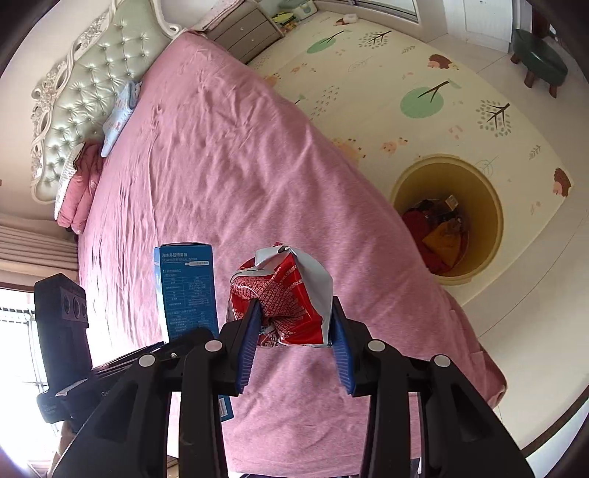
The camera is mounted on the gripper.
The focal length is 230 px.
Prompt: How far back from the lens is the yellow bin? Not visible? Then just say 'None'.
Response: 58.8cm.

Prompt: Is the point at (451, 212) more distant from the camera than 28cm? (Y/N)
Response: Y.

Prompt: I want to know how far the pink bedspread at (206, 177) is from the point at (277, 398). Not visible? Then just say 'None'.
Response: 38.2cm.

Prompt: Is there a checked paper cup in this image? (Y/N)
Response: N.

